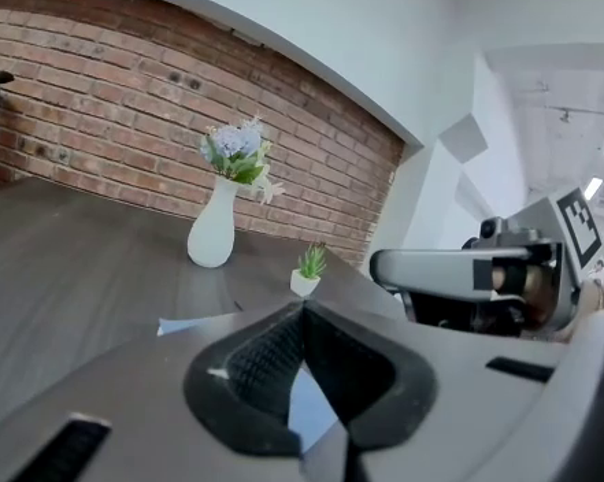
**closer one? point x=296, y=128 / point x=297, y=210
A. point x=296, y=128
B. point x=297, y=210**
A. point x=296, y=128

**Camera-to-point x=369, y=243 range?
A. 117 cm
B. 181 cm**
A. 117 cm

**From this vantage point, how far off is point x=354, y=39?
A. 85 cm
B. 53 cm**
B. 53 cm

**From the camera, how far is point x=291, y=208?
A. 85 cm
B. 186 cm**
A. 85 cm

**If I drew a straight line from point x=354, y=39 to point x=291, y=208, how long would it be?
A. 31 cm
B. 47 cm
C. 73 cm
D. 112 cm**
C. 73 cm

